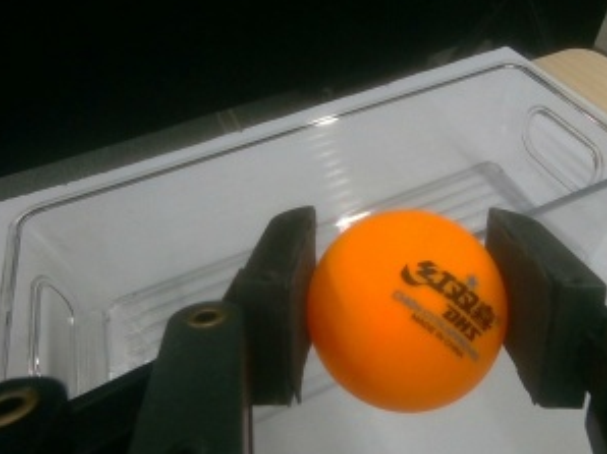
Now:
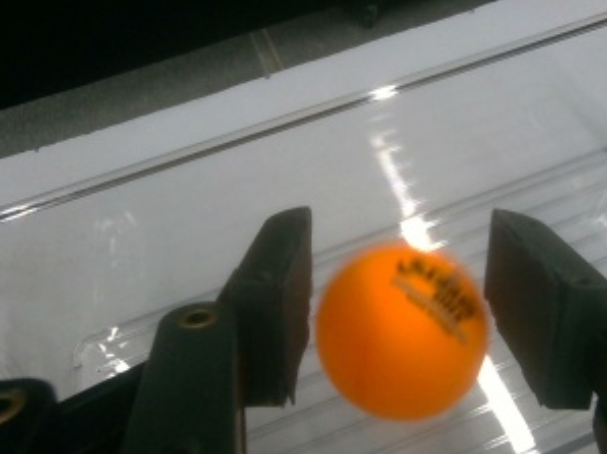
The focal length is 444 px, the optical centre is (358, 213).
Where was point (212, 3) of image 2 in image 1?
[184, 85]
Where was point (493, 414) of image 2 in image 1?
hidden
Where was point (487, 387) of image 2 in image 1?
hidden
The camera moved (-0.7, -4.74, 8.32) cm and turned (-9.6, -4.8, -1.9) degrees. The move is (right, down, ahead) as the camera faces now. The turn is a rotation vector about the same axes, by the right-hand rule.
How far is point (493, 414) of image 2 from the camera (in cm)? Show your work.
In image 1: hidden, so can't triangulate
Depth by eye ≈ 14.1 cm
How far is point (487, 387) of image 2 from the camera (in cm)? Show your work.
In image 1: hidden, so can't triangulate
Depth by eye ≈ 14.6 cm
